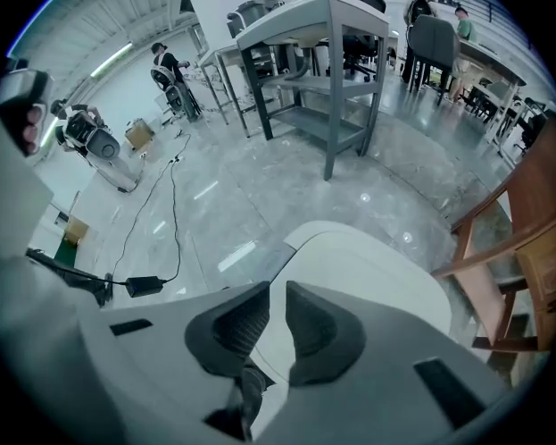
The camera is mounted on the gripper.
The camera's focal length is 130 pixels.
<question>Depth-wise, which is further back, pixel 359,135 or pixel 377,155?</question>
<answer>pixel 377,155</answer>
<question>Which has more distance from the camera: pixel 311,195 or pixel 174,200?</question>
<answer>pixel 174,200</answer>
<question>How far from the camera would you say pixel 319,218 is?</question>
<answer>roughly 62.4cm</answer>
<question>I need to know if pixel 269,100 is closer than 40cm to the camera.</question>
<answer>no</answer>
